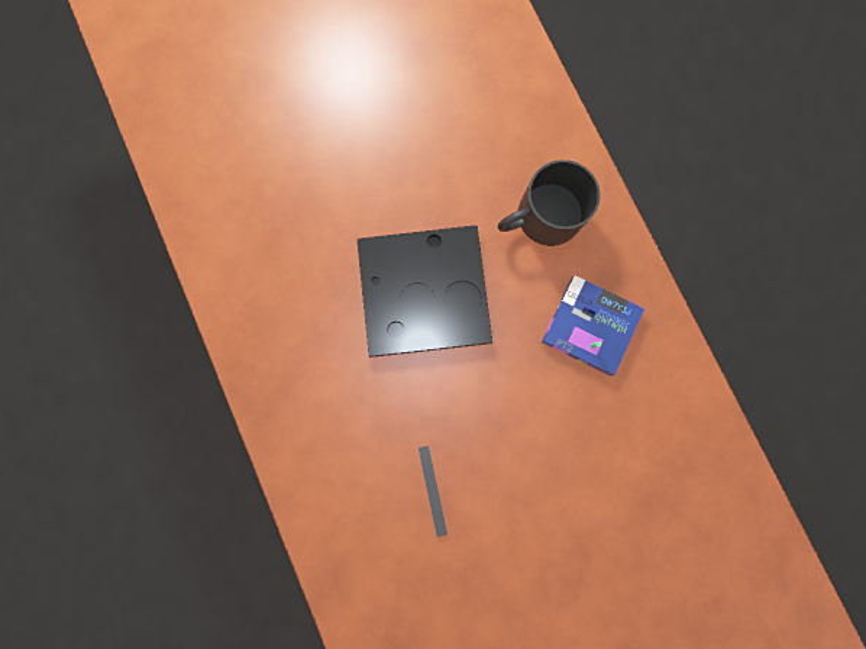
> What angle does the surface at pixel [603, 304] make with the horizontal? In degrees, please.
1 deg
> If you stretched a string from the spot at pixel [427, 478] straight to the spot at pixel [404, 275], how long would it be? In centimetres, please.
25 cm
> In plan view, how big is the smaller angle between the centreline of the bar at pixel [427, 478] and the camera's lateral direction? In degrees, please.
78 deg
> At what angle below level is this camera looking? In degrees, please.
83 deg
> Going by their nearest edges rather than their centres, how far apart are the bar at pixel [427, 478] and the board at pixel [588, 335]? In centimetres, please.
19 cm
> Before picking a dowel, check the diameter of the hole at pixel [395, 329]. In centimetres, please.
2 cm
